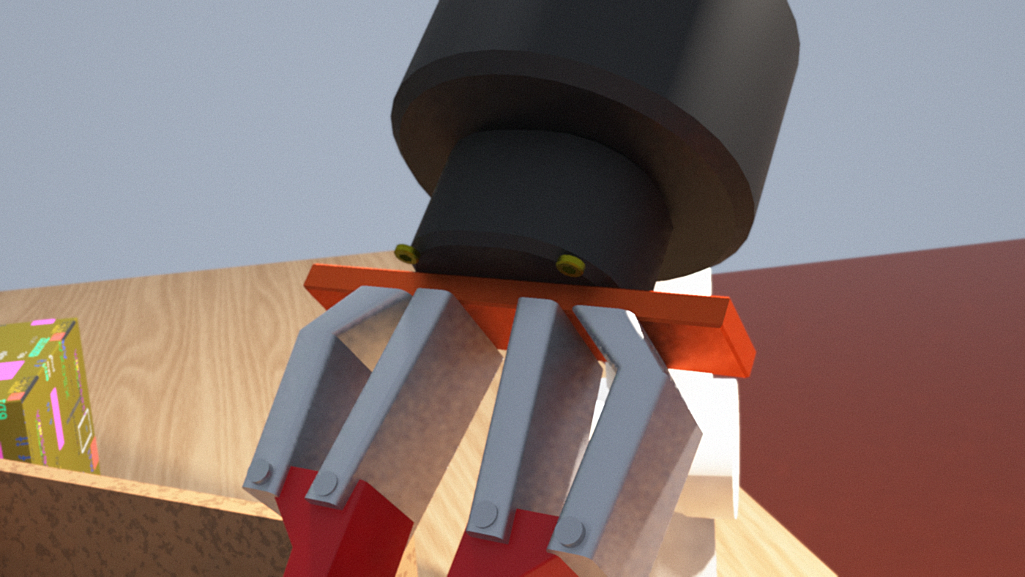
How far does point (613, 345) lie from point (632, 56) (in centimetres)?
5.0

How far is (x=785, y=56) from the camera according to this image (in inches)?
9.35

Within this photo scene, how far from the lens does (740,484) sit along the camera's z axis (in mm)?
3116

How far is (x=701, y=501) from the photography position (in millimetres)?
610

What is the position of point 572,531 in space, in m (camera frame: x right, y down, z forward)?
(0.009, 0.037, 0.185)

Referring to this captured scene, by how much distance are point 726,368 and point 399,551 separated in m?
0.07

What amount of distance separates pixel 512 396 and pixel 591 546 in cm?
3.1

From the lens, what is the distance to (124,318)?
61.89 inches

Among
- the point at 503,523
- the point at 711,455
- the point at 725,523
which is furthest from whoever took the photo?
the point at 725,523

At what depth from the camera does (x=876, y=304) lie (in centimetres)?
472.7

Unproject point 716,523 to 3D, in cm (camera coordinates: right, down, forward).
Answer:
(14.5, 16.7, 87.1)

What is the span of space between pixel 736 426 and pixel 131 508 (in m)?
0.33

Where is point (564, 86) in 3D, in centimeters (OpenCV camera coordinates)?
(0.9, -3.5, 21.2)

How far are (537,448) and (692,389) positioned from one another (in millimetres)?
421

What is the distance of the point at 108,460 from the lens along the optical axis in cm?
106.8

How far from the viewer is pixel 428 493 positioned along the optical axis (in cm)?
22.8

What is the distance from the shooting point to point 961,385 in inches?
147.67

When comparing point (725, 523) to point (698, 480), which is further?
point (725, 523)

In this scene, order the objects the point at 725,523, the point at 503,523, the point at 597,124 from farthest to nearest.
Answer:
the point at 725,523
the point at 597,124
the point at 503,523

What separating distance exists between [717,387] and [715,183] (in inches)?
16.18

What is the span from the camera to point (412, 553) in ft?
1.21

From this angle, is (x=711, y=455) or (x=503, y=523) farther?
(x=711, y=455)
